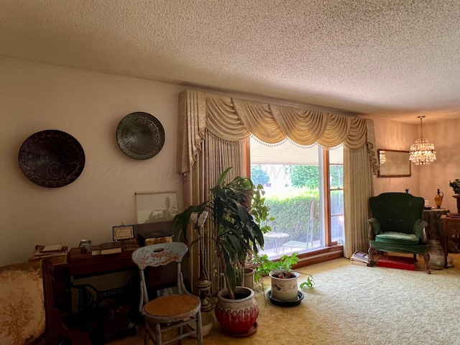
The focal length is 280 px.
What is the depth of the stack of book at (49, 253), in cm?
218.6
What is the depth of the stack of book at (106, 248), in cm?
240.2
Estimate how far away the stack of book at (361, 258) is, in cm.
434.4
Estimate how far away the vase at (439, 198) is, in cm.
498.8
